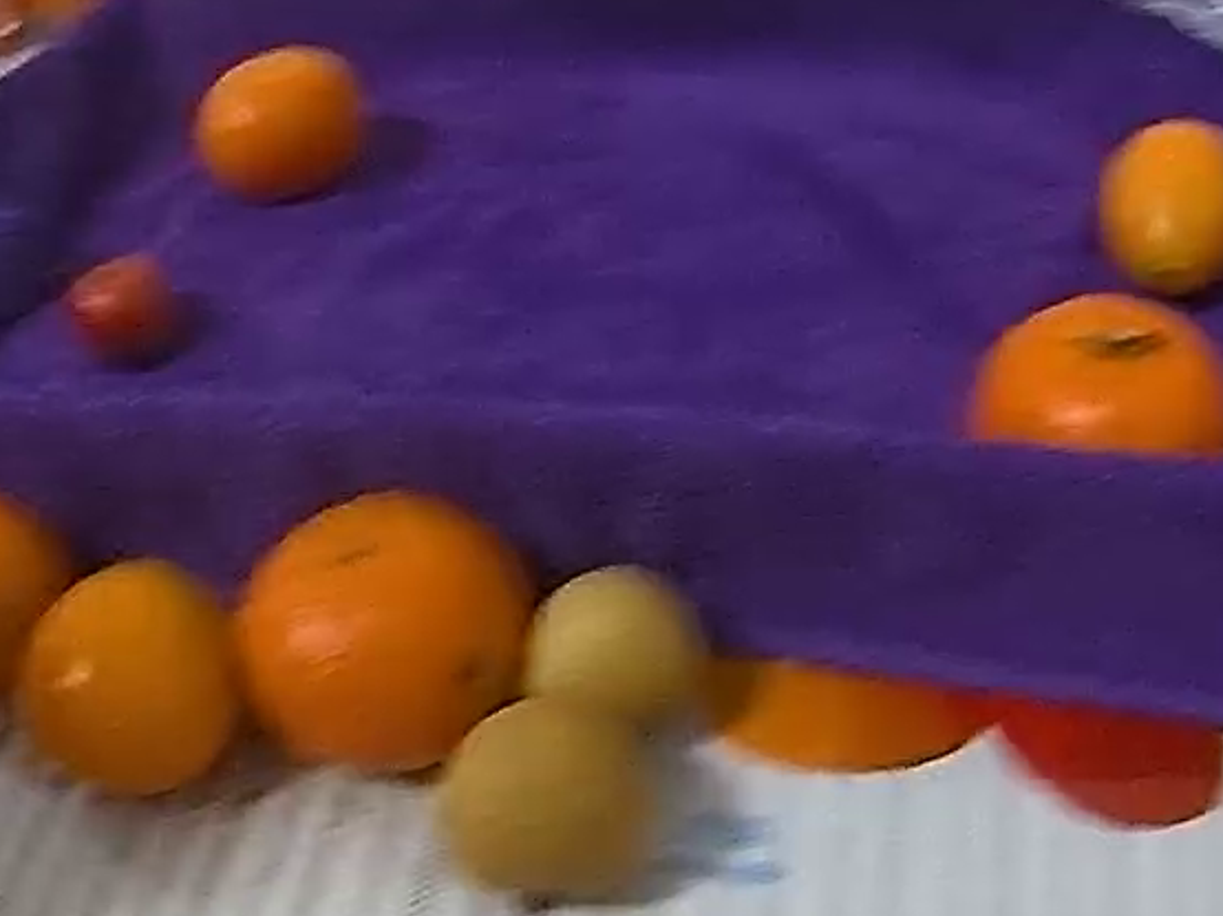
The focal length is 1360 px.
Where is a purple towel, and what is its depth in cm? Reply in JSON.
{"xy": [670, 263], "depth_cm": 26.8}
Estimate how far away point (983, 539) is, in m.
0.175
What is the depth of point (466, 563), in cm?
18.7
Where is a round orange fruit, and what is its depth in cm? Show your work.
Location: (129, 661)
Opposite edges: (106, 569), (141, 798)
Size in the image = sqrt((141 - 106)**2 + (798 - 569)**2) = 232 px
Real size ~ 3.4 cm
Distance from the camera = focal length * real size / size in the image = 1360 * 3.4 / 232 = 19.9 cm
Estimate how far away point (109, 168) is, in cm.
33.7
